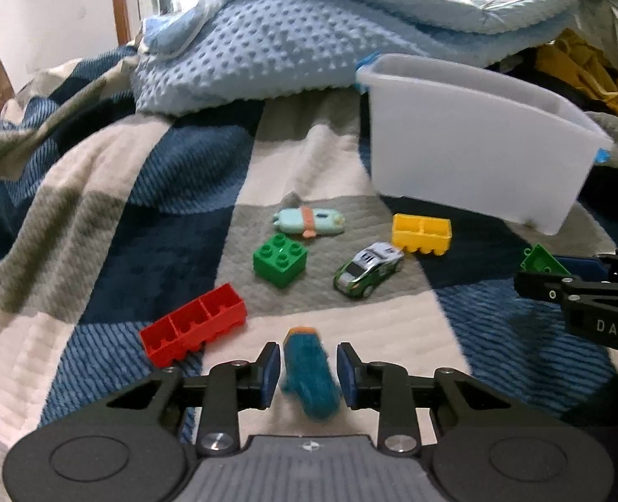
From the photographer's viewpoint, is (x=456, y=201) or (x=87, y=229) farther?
(x=456, y=201)

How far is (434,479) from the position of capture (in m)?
0.045

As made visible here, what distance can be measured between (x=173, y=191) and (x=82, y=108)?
1.058ft

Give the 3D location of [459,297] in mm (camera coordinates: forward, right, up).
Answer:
(220, 117, -34)

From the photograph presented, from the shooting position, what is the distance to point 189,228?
0.305m

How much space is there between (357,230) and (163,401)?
0.244 metres

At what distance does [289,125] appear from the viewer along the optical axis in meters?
0.430

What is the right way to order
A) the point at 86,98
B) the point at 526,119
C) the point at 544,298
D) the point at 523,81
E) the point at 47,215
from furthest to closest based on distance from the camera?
the point at 86,98, the point at 523,81, the point at 47,215, the point at 526,119, the point at 544,298

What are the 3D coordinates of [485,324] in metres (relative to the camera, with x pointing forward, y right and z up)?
(0.197, 0.129, -0.051)

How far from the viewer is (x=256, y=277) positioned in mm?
248

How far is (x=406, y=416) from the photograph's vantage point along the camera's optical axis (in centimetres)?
6.7

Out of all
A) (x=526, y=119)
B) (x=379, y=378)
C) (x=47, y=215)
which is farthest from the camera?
(x=47, y=215)

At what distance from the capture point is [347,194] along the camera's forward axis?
345mm

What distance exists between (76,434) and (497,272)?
0.295 metres

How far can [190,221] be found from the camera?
31.6 centimetres

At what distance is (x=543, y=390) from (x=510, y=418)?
0.146 m

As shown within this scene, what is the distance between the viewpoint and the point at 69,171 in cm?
28.3

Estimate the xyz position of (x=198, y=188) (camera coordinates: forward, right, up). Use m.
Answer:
(0.348, -0.129, 0.076)

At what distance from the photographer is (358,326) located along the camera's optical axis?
0.209 meters

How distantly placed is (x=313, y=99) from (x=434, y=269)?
32.6 cm

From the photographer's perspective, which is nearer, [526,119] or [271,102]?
[526,119]

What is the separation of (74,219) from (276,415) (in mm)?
290

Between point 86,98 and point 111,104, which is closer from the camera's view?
point 86,98
